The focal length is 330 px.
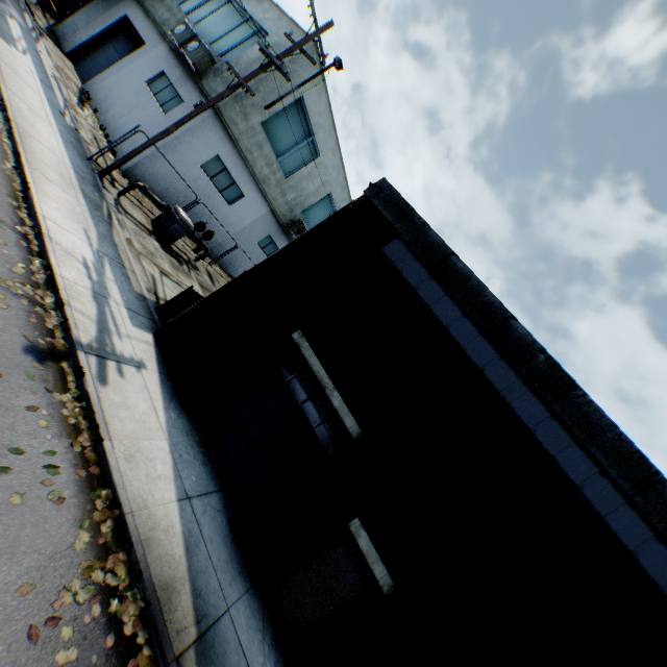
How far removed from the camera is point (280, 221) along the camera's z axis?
21281mm

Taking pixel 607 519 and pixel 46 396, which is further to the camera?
pixel 46 396

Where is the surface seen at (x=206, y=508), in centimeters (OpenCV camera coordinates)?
(-244, 337, 643)

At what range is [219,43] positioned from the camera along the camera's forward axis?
15.8m

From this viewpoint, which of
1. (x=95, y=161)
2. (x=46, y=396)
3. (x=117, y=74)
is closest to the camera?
(x=46, y=396)

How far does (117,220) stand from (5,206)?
4.44m

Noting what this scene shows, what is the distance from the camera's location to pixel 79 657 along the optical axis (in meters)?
3.50

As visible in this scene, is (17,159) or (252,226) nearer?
(17,159)

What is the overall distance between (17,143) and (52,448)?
26.8ft

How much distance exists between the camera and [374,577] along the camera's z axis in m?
6.16

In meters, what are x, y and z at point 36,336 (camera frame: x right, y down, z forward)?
(-4.86, 0.04, 5.46)

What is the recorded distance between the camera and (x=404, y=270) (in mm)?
6172

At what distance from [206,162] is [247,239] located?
5672 millimetres

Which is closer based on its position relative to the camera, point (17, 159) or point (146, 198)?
point (17, 159)

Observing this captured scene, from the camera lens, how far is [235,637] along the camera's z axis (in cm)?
521

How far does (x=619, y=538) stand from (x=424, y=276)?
4.59 meters

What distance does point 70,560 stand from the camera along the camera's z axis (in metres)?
3.96

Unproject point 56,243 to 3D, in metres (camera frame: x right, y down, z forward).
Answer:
(-5.91, -1.92, 7.12)

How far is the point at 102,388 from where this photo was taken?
19.1 feet

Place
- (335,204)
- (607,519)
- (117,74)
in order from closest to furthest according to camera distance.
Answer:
(607,519) → (117,74) → (335,204)

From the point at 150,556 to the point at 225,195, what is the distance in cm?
1733

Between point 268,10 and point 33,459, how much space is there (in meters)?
20.0

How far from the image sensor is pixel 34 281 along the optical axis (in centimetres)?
616
